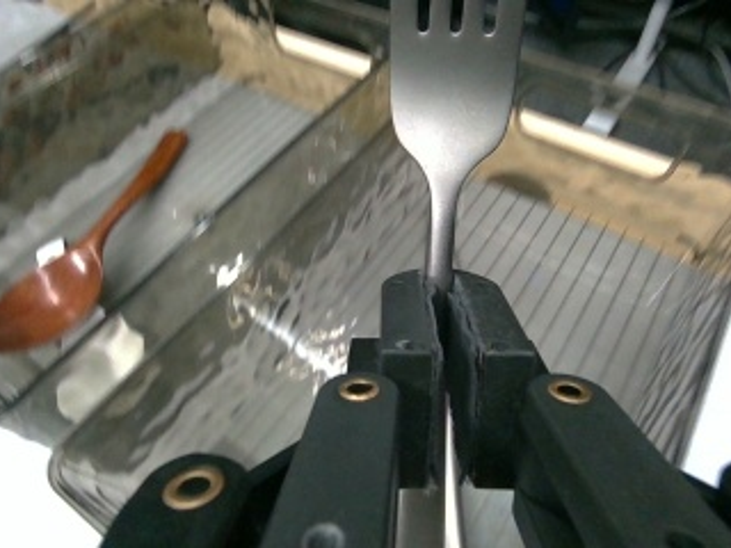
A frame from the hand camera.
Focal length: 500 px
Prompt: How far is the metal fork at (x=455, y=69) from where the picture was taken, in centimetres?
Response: 8.9 cm

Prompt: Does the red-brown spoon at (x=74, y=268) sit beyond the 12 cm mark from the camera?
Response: Yes

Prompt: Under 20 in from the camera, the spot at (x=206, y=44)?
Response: Yes

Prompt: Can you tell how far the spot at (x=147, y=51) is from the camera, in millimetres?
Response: 330 mm

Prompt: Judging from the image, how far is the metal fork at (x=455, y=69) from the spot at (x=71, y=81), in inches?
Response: 11.7 in

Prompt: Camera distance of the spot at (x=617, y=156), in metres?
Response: 0.253 m

